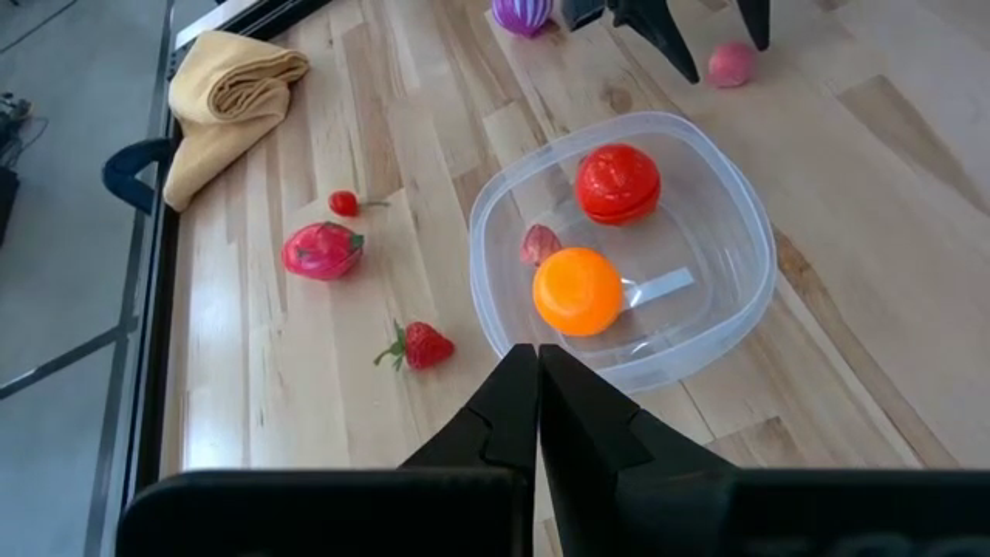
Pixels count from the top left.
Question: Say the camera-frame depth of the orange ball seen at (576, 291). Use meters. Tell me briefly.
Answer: Roughly 0.287 m from the viewpoint.

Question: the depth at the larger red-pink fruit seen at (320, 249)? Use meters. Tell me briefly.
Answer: Close to 0.395 m.

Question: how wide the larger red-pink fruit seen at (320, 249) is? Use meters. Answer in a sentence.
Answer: My estimate is 0.058 m.

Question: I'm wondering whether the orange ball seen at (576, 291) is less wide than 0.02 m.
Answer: no

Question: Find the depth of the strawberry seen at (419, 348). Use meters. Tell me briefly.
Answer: Roughly 0.342 m from the viewpoint.

